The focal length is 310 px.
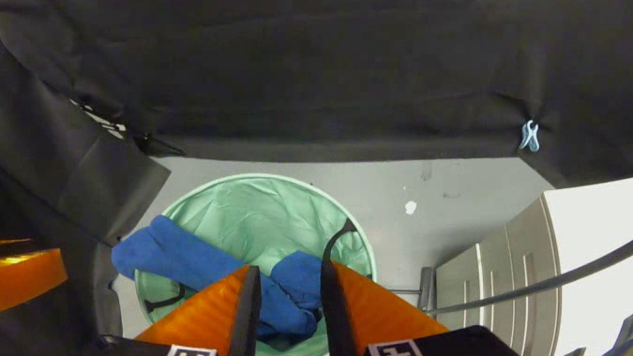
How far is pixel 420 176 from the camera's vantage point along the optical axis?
1.096m

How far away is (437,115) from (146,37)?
0.898 metres

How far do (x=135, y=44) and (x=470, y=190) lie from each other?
3.998 ft

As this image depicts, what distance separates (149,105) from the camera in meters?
0.797

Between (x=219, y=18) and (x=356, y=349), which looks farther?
(x=219, y=18)

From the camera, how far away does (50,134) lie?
0.627m

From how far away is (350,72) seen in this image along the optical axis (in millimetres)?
745

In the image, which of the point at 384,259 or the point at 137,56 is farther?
the point at 384,259

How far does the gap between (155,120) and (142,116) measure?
4.8 cm

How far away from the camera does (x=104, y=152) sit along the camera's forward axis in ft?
2.628

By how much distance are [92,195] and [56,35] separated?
0.619 m

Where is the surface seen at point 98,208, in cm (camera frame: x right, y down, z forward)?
(-76.1, 14.9, 86.5)

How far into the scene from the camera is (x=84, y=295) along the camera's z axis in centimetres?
64.0

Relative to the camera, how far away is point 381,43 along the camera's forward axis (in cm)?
65.9

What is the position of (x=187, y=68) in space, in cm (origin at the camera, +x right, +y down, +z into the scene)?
(-33.6, -32.0, 68.6)

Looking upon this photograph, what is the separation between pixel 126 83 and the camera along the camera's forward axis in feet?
2.300

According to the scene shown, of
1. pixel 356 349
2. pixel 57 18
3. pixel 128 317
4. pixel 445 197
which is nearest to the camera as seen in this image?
pixel 356 349

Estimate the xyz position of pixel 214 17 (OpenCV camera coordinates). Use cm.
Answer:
(-22.2, -40.4, 55.3)

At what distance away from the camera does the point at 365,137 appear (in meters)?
1.018

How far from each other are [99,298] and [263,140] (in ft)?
2.720

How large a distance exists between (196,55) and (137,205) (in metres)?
0.679

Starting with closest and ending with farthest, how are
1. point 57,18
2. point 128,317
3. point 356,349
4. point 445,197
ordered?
1. point 356,349
2. point 57,18
3. point 128,317
4. point 445,197

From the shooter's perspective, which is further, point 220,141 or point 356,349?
point 220,141
